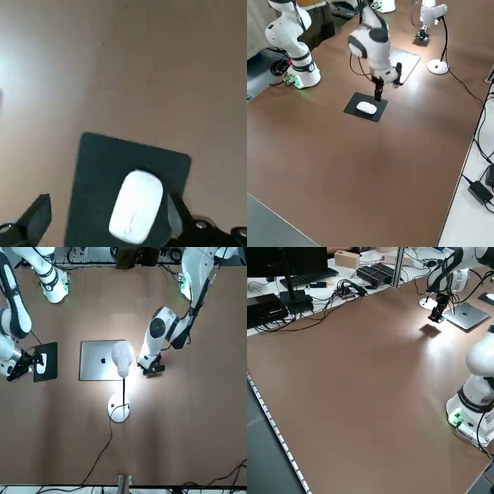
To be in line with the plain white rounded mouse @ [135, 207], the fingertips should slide 3 cm right.
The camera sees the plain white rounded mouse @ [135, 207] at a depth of 26 cm.
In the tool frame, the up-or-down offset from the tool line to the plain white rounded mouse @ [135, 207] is 7 cm down.
